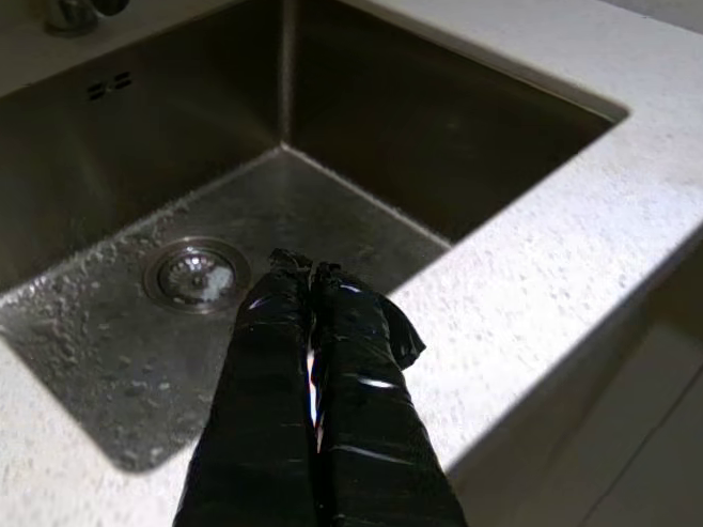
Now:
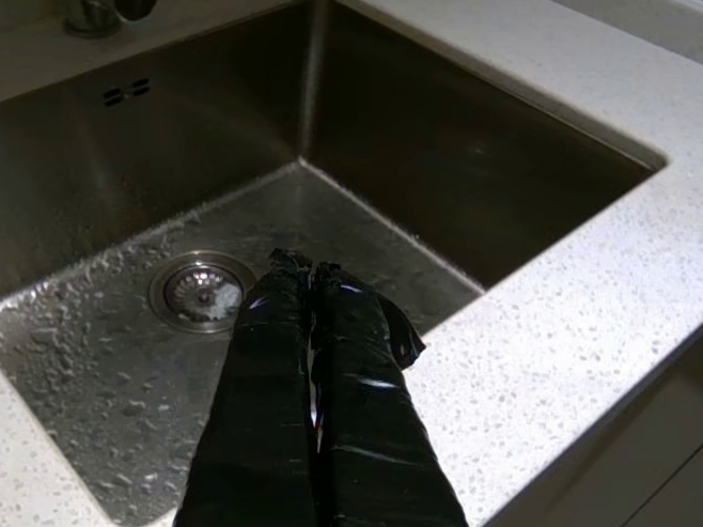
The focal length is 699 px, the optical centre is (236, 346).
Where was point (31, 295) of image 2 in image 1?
[30, 290]
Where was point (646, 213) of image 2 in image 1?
[609, 161]
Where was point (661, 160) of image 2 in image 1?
[623, 112]
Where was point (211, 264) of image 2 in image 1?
[201, 249]
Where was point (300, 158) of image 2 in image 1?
[282, 143]
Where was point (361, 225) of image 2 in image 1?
[345, 202]
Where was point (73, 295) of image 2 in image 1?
[70, 287]
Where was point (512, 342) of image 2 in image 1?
[486, 286]
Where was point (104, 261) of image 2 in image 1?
[98, 253]
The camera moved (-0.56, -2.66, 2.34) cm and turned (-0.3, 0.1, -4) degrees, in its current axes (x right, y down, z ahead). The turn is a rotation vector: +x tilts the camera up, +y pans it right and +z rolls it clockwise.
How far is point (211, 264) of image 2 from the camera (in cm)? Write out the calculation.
Match in image 1: (201, 249)
Lens distortion: small
With the camera's turn undone = (201, 249) rotated by (0.3, -0.1, 4) degrees = (207, 243)
Shift in y = 243 - 264 = -21 px
Pixels from centre = 243 - 346 = -103 px
Depth = (focal length · move down - pixels from centre · move ahead) / shift = (699 · (-2.66) - (-103) · 2.34) / (-21) = (-1859.34 - (-241.02)) / (-21) = -1618.32 / (-21) = 77.1 cm
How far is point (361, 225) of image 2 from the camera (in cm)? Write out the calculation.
Match in image 1: (345, 202)
Lens distortion: small
With the camera's turn undone = (345, 202) rotated by (0.3, -0.1, 4) degrees = (354, 206)
Shift in y = 206 - 225 = -19 px
Pixels from centre = 206 - 346 = -140 px
Depth = (focal length · move down - pixels from centre · move ahead) / shift = (699 · (-2.66) - (-140) · 2.34) / (-19) = (-1859.34 - (-327.6)) / (-19) = -1531.74 / (-19) = 80.6 cm
